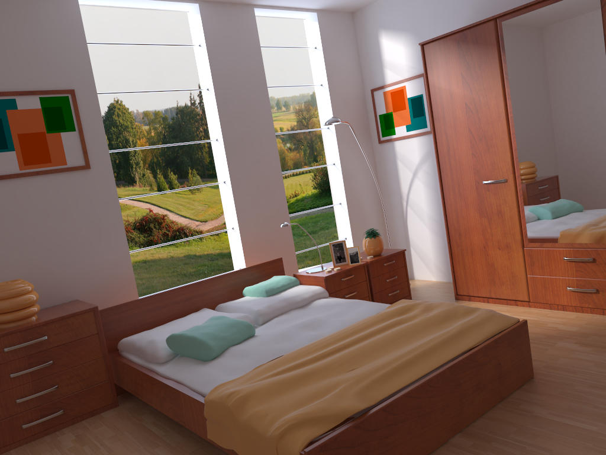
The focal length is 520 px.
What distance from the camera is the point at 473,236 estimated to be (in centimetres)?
391

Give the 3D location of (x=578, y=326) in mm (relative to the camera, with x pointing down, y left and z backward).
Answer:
(600, -1666, -3174)

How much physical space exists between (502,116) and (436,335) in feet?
5.89

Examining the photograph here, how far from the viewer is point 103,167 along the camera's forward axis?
3.51m

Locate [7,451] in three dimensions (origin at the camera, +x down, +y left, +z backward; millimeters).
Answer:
(1179, 1557, -2770)

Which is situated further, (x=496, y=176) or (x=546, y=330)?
(x=496, y=176)

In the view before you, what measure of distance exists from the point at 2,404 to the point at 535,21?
3.78m

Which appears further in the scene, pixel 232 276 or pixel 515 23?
pixel 232 276

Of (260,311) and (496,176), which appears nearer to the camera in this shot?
(260,311)

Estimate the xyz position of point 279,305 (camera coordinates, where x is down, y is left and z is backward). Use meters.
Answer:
(0.51, 0.15, -3.38)

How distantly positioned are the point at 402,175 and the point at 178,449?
128 inches

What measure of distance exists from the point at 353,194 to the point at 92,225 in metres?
2.40

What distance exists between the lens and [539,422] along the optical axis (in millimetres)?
2205

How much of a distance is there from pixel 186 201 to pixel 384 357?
13.8 feet

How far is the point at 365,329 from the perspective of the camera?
2721 mm

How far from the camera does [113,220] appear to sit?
11.6 ft

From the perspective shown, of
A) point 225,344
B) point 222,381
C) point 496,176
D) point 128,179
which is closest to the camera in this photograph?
point 222,381

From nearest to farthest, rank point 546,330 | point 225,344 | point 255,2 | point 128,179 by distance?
point 225,344
point 546,330
point 255,2
point 128,179

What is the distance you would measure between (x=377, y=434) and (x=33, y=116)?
2.76 meters

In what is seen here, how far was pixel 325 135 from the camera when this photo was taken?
4.93 m

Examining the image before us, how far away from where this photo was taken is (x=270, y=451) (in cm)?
187

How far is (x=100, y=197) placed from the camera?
3.49 m

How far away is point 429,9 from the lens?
434cm
